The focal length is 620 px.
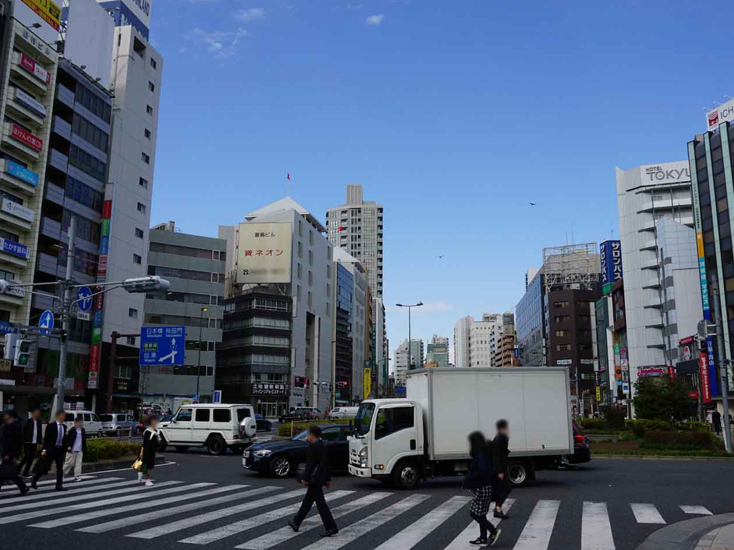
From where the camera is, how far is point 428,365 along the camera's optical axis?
16855 millimetres

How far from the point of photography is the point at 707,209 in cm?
7278

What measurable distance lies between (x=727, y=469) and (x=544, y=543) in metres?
16.2

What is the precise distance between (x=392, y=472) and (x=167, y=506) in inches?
222

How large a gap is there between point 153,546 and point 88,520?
9.26 feet

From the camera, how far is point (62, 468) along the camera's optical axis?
1568cm

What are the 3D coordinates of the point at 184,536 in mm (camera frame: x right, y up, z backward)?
(-2928, -4208, -10104)

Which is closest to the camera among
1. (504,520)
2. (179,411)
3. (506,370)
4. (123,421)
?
(504,520)

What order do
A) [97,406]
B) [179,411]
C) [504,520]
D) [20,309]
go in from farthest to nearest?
[97,406]
[20,309]
[179,411]
[504,520]

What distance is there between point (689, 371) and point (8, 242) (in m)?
73.5

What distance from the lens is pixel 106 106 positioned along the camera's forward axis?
64518 millimetres

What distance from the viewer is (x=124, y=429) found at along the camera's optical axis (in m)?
42.6

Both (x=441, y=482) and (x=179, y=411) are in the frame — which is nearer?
(x=441, y=482)

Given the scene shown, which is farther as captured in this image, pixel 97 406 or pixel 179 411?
pixel 97 406

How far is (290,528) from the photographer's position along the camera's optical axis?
10.8 metres

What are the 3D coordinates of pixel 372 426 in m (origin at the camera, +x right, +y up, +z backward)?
(0.16, -3.90, -15.96)

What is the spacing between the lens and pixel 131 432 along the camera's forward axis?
1532 inches

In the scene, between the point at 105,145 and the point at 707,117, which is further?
the point at 707,117

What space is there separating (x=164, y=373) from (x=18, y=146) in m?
35.0

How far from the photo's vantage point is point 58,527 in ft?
35.3

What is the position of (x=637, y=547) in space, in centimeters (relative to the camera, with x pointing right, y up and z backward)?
(415, -418, -938)

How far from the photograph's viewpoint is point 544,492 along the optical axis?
15.7 meters

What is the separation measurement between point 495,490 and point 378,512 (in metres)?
3.17
